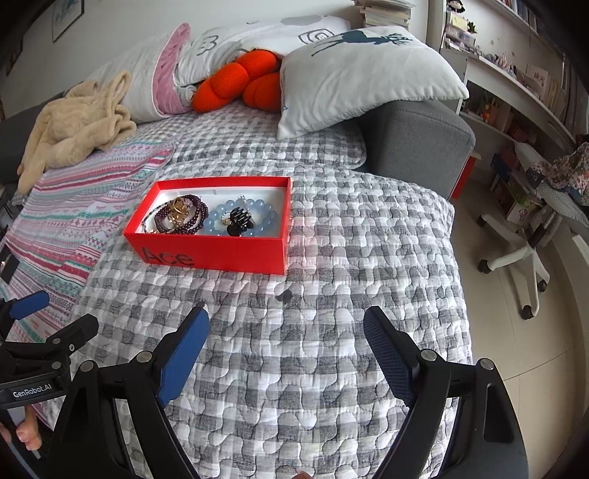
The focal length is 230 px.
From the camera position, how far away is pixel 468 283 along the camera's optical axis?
0.649 m

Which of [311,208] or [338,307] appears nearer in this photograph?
[338,307]

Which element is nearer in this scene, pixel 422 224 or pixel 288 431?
pixel 288 431

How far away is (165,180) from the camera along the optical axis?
260 mm

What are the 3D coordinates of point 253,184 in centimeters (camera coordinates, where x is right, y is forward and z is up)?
(-4.1, 25.9, 7.6)

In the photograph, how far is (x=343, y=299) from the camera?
21.8cm

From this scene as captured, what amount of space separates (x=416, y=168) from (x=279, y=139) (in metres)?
0.290

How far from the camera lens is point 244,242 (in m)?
0.199

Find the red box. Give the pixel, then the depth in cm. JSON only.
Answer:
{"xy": [217, 235], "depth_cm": 19.8}

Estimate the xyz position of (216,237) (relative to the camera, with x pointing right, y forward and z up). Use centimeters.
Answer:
(-6.4, 19.7, 1.1)

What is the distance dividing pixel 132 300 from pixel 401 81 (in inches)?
20.37

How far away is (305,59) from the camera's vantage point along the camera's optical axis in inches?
14.64

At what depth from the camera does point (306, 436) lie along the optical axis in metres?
0.137

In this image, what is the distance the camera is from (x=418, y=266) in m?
0.240

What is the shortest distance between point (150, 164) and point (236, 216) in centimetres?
41.1

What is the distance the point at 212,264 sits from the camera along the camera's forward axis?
0.235 m

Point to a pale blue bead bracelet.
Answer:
[268, 225]

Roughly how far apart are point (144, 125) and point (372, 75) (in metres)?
0.884
